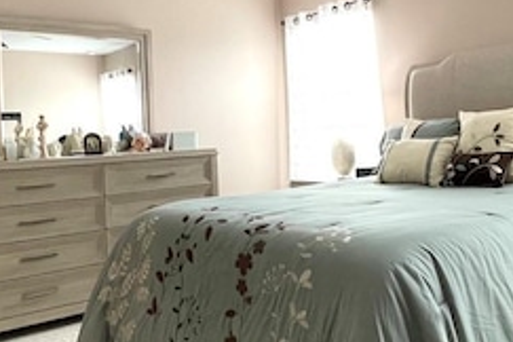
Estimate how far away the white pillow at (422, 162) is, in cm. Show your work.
Edges: (382, 158), (450, 162)
True size: about 34.3 cm
Size in pixels = sqrt((450 - 382)^2 + (162 - 158)^2) = 68 px
Focal length: about 540 px
Distance from the camera = focal length * true size / size in pixels = 540 * 34.3 / 68 = 272.4 cm
